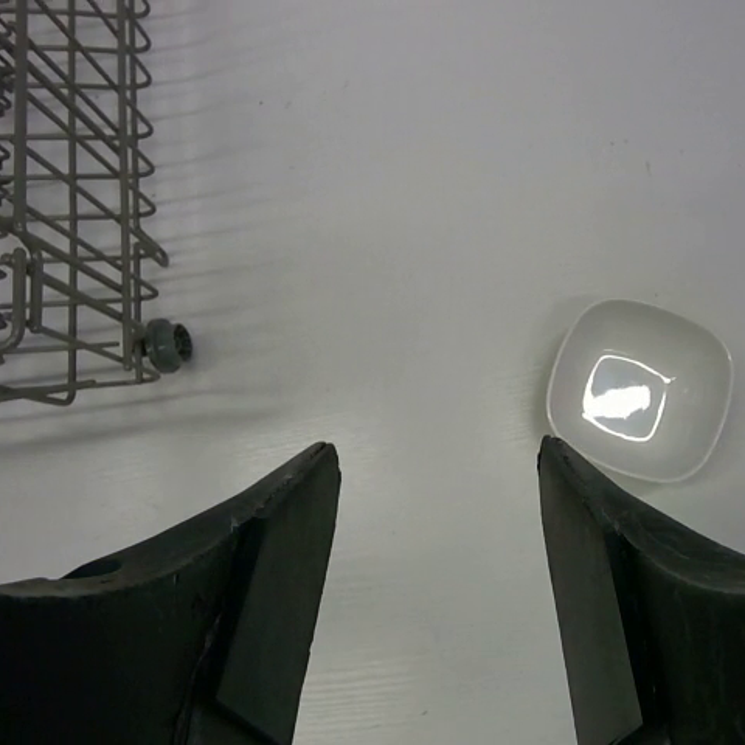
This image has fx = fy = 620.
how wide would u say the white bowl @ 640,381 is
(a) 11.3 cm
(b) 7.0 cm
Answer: a
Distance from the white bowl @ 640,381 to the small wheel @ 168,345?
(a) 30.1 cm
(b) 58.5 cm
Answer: a
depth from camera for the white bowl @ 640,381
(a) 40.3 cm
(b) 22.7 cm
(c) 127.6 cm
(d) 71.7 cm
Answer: a
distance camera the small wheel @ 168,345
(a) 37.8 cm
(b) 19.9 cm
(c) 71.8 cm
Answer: a
